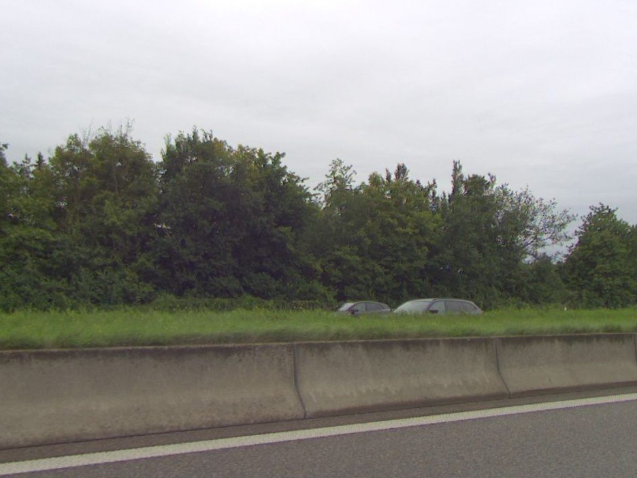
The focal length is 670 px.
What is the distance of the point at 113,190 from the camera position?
40.3 meters

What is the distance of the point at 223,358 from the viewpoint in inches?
276

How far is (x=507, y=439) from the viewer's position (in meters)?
6.68

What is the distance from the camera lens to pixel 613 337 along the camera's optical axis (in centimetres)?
1175

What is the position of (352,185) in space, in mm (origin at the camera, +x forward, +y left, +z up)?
(51072, -2343, 3777)

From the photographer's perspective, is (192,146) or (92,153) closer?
(92,153)

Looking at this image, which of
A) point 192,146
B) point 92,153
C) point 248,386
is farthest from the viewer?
point 192,146

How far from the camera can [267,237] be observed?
4564cm

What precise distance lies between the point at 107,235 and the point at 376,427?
3627cm

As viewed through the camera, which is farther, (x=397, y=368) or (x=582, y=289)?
(x=582, y=289)

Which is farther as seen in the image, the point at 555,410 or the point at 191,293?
the point at 191,293

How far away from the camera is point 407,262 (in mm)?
50884

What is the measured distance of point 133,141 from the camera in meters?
41.7

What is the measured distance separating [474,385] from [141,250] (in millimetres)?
32128

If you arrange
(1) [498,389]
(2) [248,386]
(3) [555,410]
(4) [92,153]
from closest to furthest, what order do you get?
(2) [248,386], (3) [555,410], (1) [498,389], (4) [92,153]

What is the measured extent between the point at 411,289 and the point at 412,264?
183 centimetres

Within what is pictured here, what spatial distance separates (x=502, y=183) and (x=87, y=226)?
1552 inches

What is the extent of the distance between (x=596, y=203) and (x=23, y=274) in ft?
206

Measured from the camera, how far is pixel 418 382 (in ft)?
28.4

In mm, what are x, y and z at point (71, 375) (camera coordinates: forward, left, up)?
(5986, 2316, -1227)

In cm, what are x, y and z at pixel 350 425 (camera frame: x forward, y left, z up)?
(695, -32, -185)

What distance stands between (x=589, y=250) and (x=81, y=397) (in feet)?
236

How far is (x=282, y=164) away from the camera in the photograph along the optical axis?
47.0 metres
